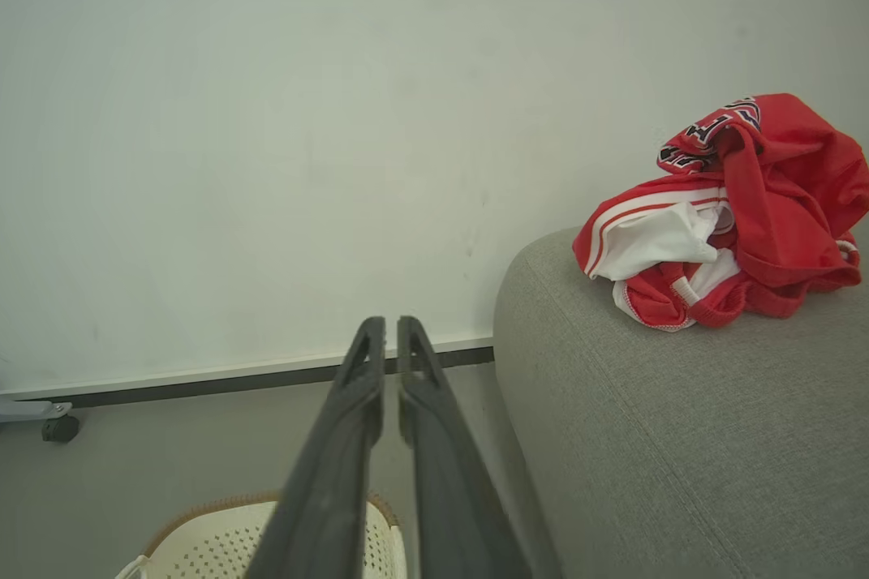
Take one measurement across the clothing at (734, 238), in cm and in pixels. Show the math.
True span ≈ 16.7 cm
Opposite edges: (683, 130), (772, 317)
Apparent span = √((772 − 683)² + (317 − 130)²) = 207 px
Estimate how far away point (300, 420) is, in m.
0.755
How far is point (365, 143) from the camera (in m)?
0.596
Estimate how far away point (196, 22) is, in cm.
51.2
